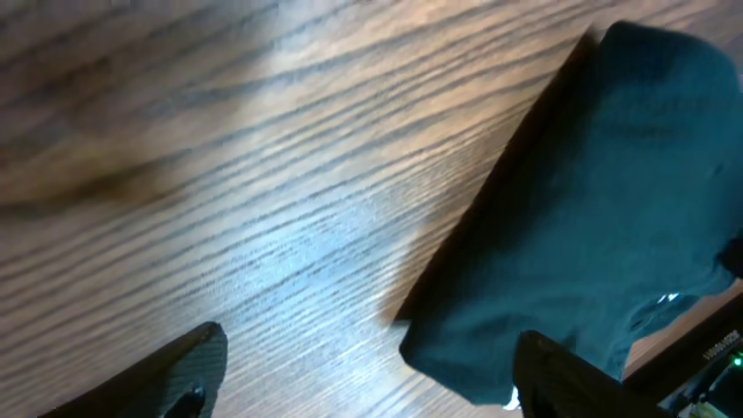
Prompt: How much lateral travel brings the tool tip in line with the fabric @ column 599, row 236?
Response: Right 9.7 centimeters

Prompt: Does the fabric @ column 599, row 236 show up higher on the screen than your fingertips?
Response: Yes

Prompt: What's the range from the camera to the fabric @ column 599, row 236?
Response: ~15.9 centimeters

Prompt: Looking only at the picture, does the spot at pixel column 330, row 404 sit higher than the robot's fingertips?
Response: No

